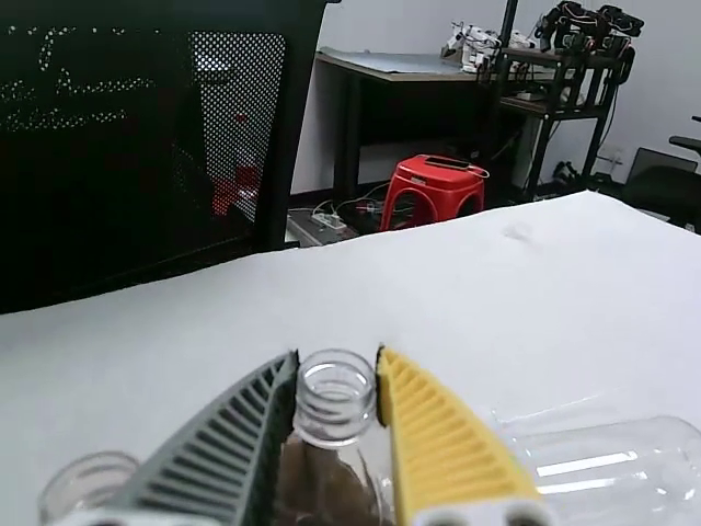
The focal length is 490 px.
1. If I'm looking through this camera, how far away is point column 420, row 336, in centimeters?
32.1
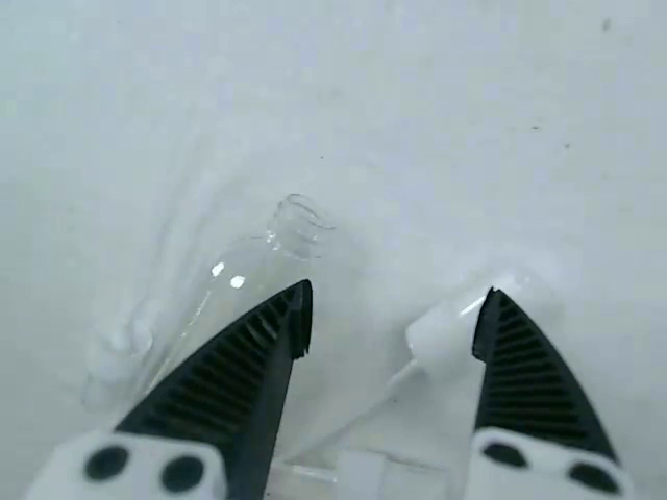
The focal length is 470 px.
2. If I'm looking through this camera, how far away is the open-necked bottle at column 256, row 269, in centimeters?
17.9
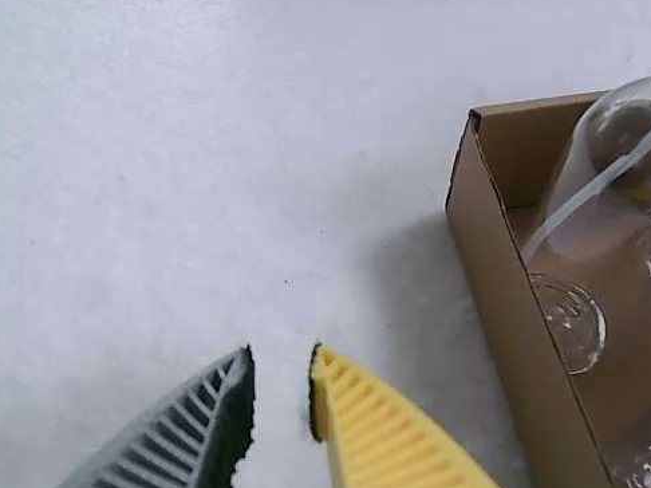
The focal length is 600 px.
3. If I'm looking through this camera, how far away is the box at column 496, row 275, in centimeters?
18.7
